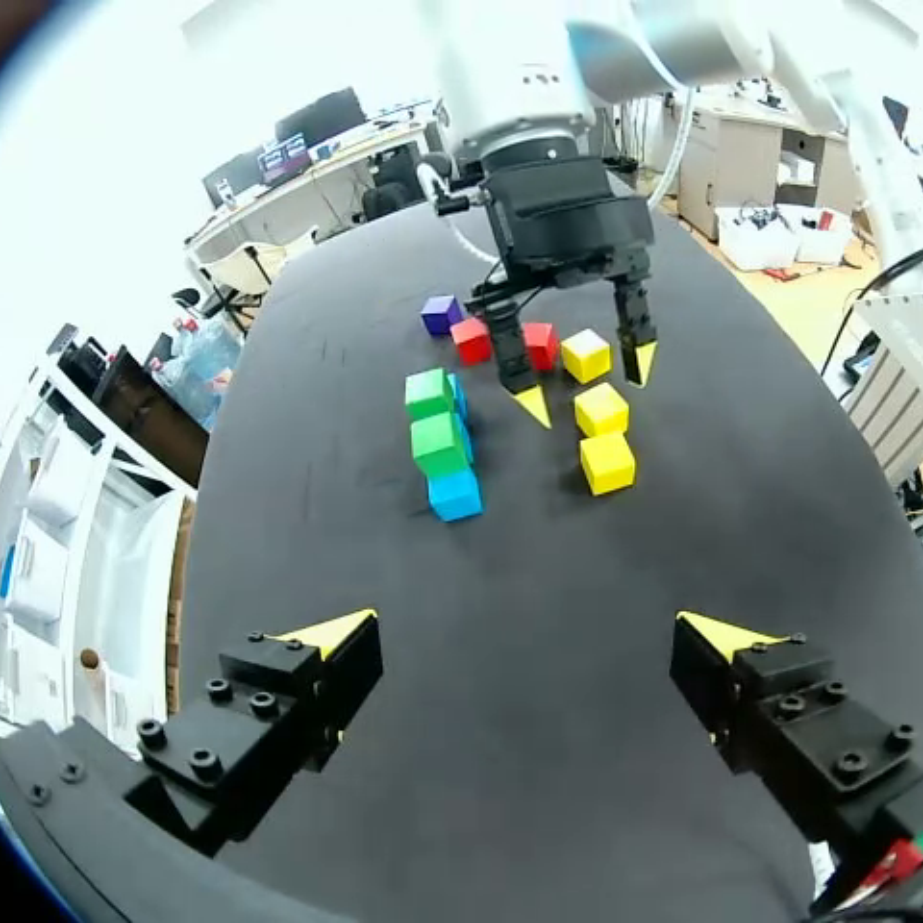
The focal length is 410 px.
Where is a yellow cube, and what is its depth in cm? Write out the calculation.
Position in the image: (606, 456)
Edges: (599, 436), (617, 489)
Size in the image = √((617 - 599)² + (489 - 436)²) = 56 px
Real size ≈ 3.8 cm
Distance from the camera = focal length × real size / size in the image = 410 × 3.8 / 56 = 27.8 cm
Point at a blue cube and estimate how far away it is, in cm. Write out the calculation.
Position in the image: (456, 491)
Edges: (432, 502), (478, 490)
Size in the image = √((478 - 432)² + (502 - 490)²) = 48 px
Real size ≈ 3.3 cm
Distance from the camera = focal length × real size / size in the image = 410 × 3.3 / 48 = 28.2 cm
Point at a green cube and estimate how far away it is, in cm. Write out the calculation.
Position in the image: (439, 452)
Edges: (427, 417), (446, 474)
Size in the image = √((446 - 427)² + (474 - 417)²) = 60 px
Real size ≈ 4.1 cm
Distance from the camera = focal length × real size / size in the image = 410 × 4.1 / 60 = 28.0 cm
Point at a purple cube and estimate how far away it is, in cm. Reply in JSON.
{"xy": [439, 312], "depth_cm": 38.5}
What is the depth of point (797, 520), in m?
0.25
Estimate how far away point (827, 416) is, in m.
0.28
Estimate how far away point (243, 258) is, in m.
1.35
